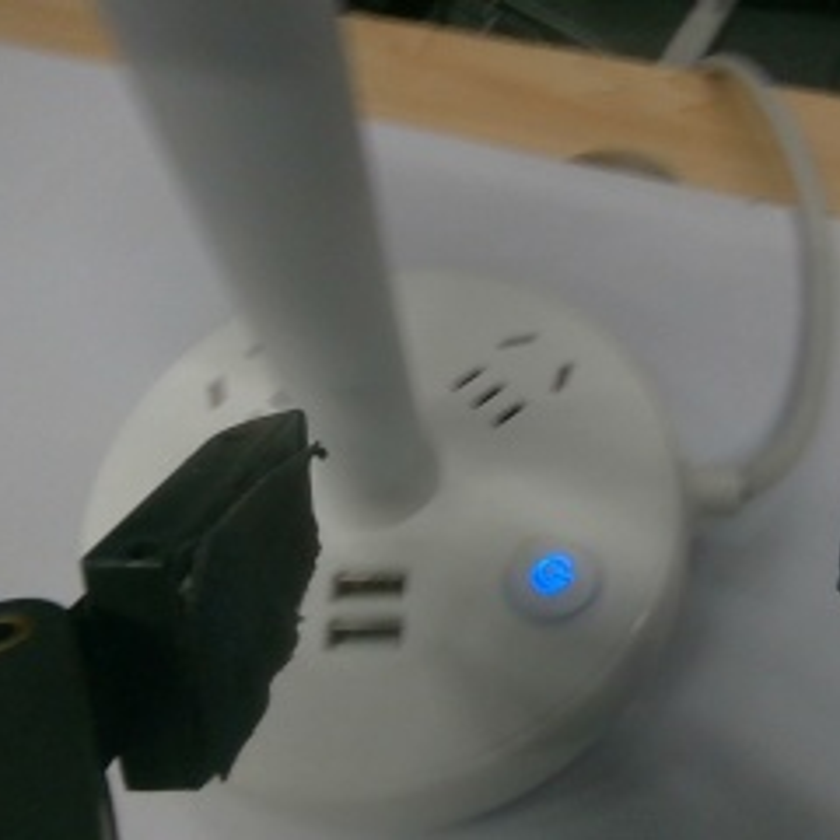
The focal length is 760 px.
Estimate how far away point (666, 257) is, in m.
0.22
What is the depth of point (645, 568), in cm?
13.4
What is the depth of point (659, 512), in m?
0.14
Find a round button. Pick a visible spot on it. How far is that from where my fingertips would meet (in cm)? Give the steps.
Where the fingertips would meet: pixel (562, 463), depth ≈ 11.2 cm
Round button: pixel (551, 579), depth ≈ 13.3 cm
Ahead = object depth − fingertip depth = 13.3 − 11.2 = 2.1 cm
Right of the fingertips ≈ 0.0 cm
Down from the fingertips ≈ 2.1 cm
Straight-line distance = √(ahead² + right² + down²) = √(2.1² + 0.0² + 2.1²) = 3.0 cm
